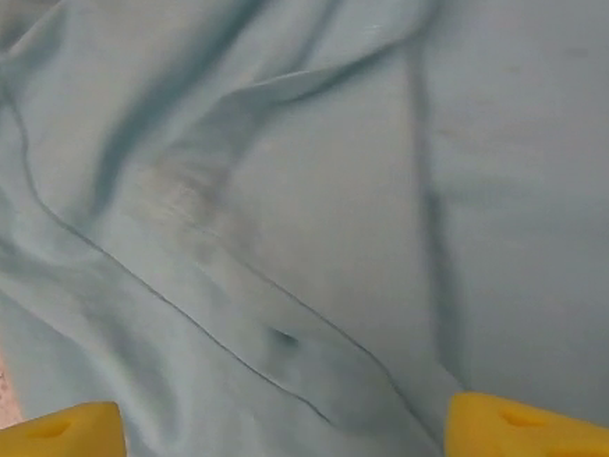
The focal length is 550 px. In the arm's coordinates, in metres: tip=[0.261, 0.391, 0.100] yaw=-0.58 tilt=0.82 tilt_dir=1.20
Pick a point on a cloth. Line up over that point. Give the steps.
Cloth: pixel (255, 230)
Where the gripper would land: (337, 421)
Error right in the picture ~ -0.024 m
Error up in the picture ~ 0.060 m
Picture right, in the arm's axes = (cos(yaw), sin(yaw)) = (cos(-0.58), sin(-0.58)) = (0.836, -0.548)
Picture up, in the arm's axes = (-sin(yaw), cos(yaw)) = (0.548, 0.836)
Move = error right * picture right + error up * picture up = -0.024 * (0.836, -0.548) + 0.060 * (0.548, 0.836) = (0.013, 0.063) m
Goal = tip + move = (0.261, 0.391) + (0.013, 0.063) = (0.274, 0.454) m
Length of the move = sqrt(0.013**2 + 0.063**2) = 0.064 m
Lined up already (within 0.02 m)? 0.064 >= 0.02, so no
